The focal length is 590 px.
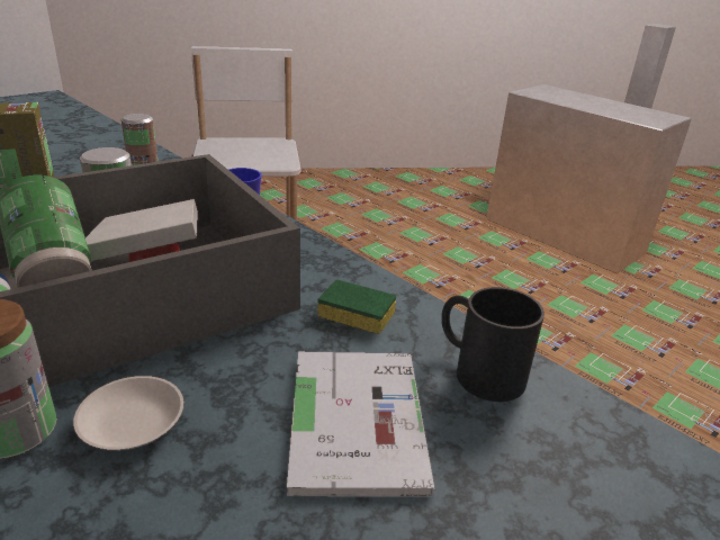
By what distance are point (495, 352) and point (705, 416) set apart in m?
1.667

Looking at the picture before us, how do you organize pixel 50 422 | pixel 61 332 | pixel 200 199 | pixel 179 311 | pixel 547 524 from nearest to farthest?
pixel 547 524, pixel 50 422, pixel 61 332, pixel 179 311, pixel 200 199

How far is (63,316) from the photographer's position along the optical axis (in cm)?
60.3

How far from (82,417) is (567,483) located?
0.470m

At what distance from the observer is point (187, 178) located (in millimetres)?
919

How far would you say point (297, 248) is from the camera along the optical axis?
73.3cm

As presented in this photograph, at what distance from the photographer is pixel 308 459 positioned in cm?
54.7

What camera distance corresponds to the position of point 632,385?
2.024 meters

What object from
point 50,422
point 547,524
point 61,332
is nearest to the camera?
point 547,524

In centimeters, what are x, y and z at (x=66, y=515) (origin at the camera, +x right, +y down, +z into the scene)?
(-24.7, 20.7, 49.6)

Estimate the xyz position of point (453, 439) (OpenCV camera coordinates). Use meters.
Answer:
(0.095, 0.171, 0.594)

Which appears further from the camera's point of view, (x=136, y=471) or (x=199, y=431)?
(x=199, y=431)

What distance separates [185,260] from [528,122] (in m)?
2.452

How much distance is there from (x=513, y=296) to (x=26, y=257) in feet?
1.683

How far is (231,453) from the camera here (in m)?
0.563

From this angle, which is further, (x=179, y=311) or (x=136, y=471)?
(x=179, y=311)

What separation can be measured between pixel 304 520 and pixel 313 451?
6.7cm

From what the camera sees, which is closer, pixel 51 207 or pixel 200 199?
pixel 51 207

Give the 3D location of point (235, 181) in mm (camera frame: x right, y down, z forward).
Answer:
(-178, -126, 840)

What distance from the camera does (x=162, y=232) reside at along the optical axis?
68.5 cm

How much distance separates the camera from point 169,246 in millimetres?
796

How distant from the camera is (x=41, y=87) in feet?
5.400

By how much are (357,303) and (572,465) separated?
1.025ft
